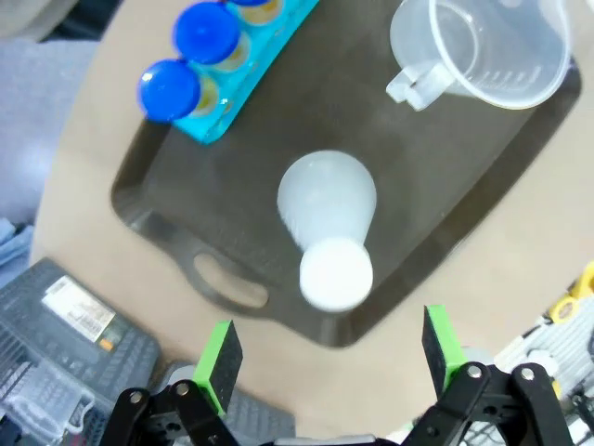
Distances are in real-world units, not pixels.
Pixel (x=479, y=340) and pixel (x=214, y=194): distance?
Approximately 36.3cm.
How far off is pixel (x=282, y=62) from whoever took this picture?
Around 25.0cm.
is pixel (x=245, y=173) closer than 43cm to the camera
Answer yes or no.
yes
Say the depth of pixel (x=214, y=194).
Close to 30.2cm.
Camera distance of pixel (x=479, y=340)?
Pixel (x=479, y=340) sits about 37.7cm away.
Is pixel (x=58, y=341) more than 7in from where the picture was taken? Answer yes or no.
yes
